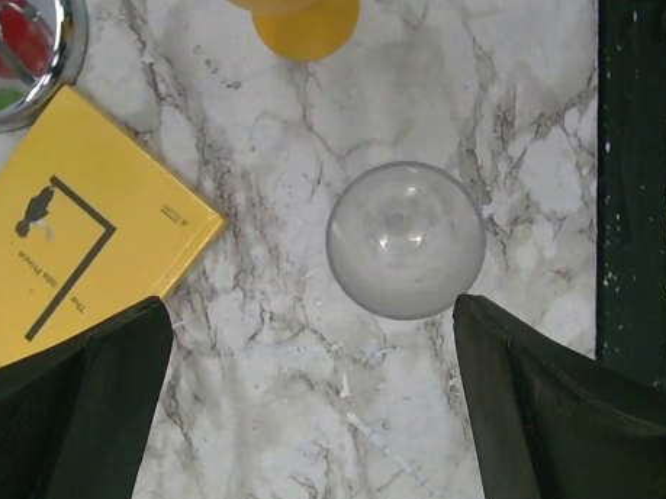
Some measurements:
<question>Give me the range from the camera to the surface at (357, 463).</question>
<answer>around 16.4 inches</answer>
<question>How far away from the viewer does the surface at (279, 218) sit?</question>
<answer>around 15.9 inches</answer>
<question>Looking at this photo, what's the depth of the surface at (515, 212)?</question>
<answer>around 15.3 inches</answer>
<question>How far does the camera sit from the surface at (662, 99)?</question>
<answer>around 14.7 inches</answer>
